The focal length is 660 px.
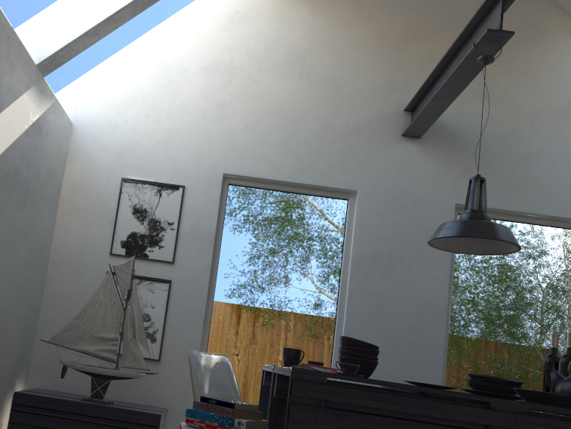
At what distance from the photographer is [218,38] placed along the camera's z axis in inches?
200

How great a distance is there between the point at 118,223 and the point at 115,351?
3.38 ft

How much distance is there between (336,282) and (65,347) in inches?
78.0

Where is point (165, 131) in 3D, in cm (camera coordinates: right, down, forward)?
(-89, -62, 489)

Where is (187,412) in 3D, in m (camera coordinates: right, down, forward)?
(-0.41, 0.81, 2.64)

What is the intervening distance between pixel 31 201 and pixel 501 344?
132 inches

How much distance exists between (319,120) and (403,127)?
2.00 ft

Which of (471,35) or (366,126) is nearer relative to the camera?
(471,35)

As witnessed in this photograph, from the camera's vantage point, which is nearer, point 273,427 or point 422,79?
point 273,427

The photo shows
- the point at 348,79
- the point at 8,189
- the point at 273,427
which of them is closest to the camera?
the point at 273,427

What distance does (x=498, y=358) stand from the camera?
4.84 m

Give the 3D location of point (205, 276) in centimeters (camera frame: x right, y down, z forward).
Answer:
(-58, 44, 468)

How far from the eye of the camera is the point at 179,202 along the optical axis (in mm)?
4773

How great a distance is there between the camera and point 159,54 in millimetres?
5013

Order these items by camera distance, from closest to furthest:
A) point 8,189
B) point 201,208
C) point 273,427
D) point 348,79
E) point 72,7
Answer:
point 273,427 < point 8,189 < point 72,7 < point 201,208 < point 348,79

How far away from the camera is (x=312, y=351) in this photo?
4737 mm

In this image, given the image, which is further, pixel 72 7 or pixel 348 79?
pixel 348 79

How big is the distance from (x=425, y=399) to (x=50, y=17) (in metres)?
3.07

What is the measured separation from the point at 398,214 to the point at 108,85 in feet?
7.69

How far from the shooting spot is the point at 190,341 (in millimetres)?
4572

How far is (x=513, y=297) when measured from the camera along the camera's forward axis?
4.94 meters

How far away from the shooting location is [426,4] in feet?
17.4

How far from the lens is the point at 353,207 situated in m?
4.96
